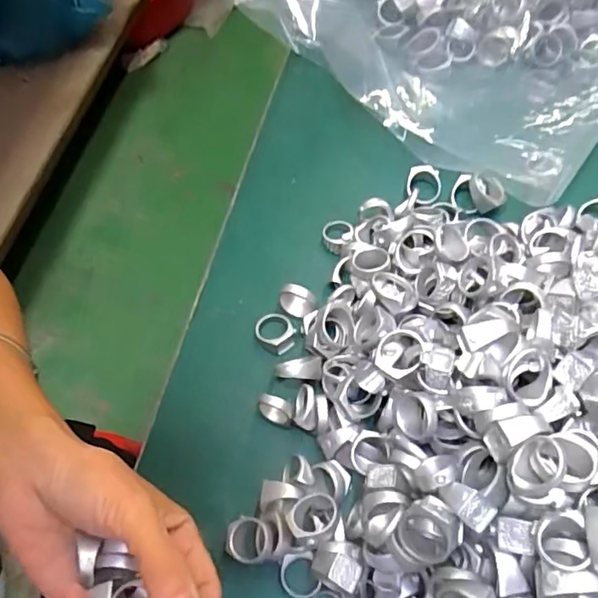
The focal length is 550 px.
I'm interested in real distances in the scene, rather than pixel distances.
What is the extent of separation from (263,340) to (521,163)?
0.202 m

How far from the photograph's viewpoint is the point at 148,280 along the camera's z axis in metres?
1.184

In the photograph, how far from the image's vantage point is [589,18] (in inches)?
17.70

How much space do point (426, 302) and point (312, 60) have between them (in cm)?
23.5

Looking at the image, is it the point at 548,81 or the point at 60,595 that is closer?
the point at 60,595

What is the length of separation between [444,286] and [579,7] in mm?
289

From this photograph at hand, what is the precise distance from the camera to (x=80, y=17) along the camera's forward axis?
1.129m

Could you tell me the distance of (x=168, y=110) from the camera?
143.4 centimetres

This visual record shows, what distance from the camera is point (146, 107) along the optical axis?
4.667ft

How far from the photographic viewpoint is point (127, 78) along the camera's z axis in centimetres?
151.2

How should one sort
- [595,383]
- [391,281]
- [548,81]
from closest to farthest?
[595,383], [391,281], [548,81]

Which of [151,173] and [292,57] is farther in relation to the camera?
[151,173]

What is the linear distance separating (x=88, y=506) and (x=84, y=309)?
0.992 metres

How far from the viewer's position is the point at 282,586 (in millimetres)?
278

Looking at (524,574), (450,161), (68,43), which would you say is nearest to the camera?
(524,574)

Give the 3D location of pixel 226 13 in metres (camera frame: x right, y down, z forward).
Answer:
(-0.190, -0.737, 1.483)

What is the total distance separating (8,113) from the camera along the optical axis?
1215 mm

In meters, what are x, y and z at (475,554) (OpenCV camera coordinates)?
(0.079, 0.115, 0.246)

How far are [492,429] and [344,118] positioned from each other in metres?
0.256

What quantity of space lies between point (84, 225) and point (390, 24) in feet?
3.266

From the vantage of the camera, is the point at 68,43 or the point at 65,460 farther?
the point at 68,43

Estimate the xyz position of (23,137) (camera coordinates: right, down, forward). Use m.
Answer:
(-0.614, -0.357, 1.233)

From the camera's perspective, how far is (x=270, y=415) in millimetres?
316
